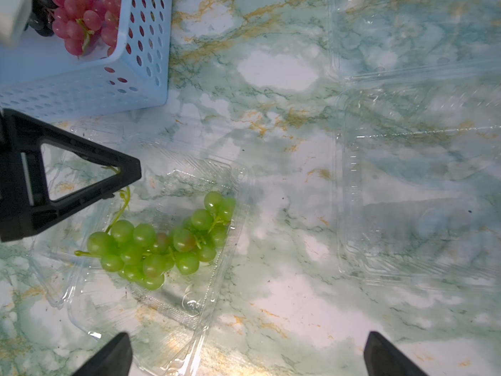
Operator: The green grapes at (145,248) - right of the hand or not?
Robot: no
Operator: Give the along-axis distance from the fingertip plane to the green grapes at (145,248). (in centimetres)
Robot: about 10.5 cm
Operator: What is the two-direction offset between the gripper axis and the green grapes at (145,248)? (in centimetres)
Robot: 8.3 cm to the left and 3.1 cm down
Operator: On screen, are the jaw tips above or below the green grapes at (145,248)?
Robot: below
